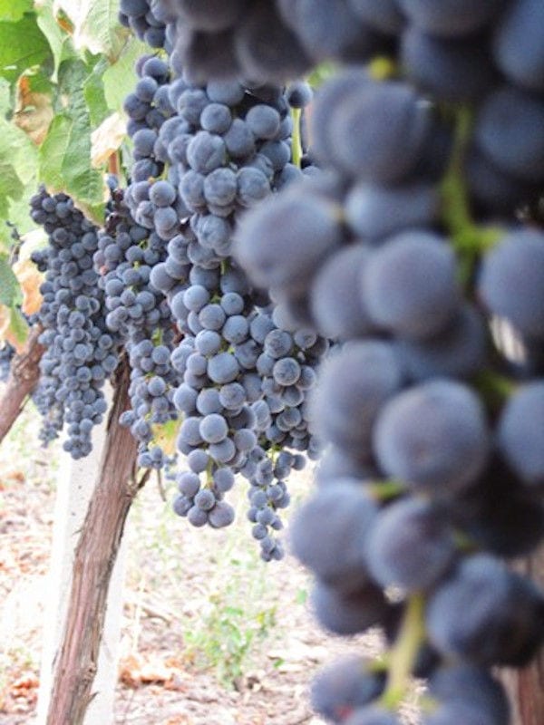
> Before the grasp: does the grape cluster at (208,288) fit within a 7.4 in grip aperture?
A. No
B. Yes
B. Yes
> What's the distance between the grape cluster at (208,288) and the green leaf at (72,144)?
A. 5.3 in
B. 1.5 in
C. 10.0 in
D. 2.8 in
C. 10.0 in
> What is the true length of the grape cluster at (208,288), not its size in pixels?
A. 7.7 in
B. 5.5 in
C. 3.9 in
A. 7.7 in
